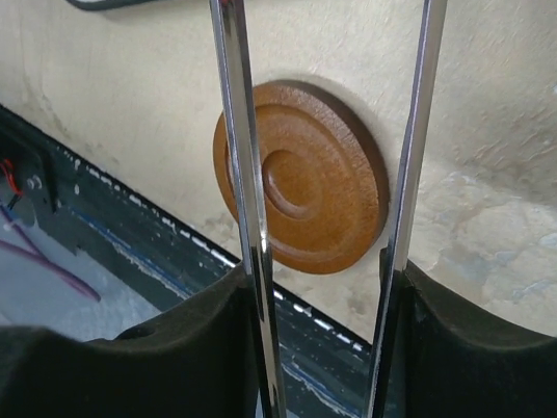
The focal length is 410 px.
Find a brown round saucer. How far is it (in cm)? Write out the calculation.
Location: (323, 165)
Edge pixels: (314, 85), (335, 271)
Size in the image = √((335 - 314)² + (271 - 85)²) = 187 px
Actual size ≈ 9.9 cm
Depth = focal length · actual size / size in the image = 410 · 9.9 / 187 = 21.7 cm
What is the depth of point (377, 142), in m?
0.195
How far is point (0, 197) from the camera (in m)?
0.462
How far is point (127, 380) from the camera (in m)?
0.047
